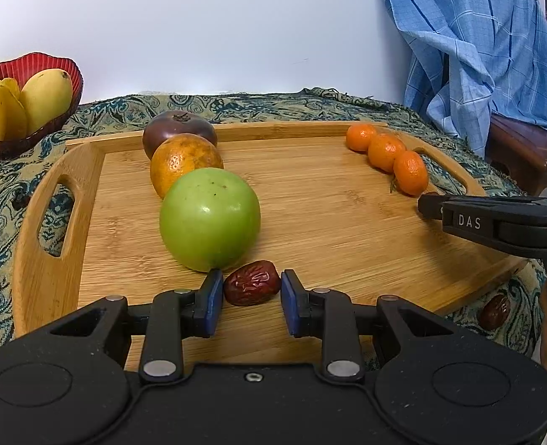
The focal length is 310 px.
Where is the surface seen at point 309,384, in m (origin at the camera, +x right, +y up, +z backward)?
(0.008, -0.034, -0.059)

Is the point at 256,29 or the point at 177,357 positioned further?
the point at 256,29

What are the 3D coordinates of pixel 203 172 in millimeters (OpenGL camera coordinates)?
(-38, 27, -167)

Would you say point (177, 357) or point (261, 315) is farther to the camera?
point (261, 315)

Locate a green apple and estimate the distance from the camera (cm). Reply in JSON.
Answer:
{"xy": [209, 219], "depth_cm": 15.7}

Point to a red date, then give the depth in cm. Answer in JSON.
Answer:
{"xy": [252, 290], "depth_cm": 16.3}

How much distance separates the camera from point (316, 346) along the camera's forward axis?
0.138m

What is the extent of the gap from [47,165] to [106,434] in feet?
1.059

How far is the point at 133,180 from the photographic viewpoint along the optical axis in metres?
0.251

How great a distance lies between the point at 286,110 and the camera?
18.18 inches

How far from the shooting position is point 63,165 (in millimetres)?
210

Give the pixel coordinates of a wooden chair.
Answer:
[536,151]

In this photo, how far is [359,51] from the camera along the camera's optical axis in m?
0.663

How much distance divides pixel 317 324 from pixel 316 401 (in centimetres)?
4.8

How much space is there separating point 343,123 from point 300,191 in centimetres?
14.4

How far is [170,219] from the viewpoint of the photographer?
0.161 meters

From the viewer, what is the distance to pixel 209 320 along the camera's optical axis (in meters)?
0.100

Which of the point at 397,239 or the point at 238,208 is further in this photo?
the point at 397,239

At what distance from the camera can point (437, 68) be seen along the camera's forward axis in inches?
25.52

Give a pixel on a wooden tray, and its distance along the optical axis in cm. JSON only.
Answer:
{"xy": [339, 231], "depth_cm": 23.0}

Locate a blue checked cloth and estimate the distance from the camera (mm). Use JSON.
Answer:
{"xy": [473, 41], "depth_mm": 495}

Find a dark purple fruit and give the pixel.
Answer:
(179,128)

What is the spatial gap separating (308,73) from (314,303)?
2.202 feet
